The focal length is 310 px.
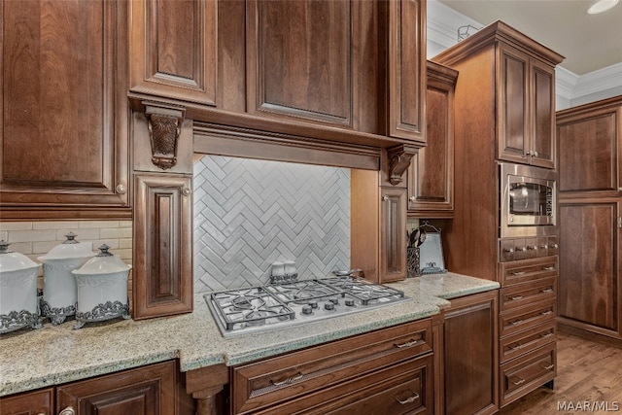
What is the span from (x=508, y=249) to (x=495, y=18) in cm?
225

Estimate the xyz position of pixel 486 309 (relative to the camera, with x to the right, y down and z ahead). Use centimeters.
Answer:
(114, 66, 201)

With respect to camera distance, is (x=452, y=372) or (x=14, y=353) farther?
(x=452, y=372)

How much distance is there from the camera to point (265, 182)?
6.21 feet

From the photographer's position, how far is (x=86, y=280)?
123 centimetres

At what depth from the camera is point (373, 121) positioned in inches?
72.7

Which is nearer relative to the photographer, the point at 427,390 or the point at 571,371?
the point at 427,390

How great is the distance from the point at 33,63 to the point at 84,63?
0.16 metres

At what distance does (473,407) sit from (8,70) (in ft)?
9.31

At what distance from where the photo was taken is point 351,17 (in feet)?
5.81

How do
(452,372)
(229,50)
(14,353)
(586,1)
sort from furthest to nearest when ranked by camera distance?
(586,1), (452,372), (229,50), (14,353)

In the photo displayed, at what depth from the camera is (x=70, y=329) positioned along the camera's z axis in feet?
3.87

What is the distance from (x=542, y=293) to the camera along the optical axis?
7.81 ft

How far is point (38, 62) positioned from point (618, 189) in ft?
14.7

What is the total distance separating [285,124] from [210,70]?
16.3 inches

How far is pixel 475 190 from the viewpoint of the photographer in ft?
7.32

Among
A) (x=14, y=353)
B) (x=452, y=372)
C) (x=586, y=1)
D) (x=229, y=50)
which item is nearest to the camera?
(x=14, y=353)

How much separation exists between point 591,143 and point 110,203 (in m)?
4.32

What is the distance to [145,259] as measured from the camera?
4.33ft

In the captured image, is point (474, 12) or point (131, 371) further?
point (474, 12)

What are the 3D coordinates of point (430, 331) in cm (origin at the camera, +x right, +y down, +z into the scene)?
(60, 62, 155)

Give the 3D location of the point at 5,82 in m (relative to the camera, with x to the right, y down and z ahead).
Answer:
(-1.09, -0.45, 1.11)

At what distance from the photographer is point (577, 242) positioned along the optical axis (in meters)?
3.40
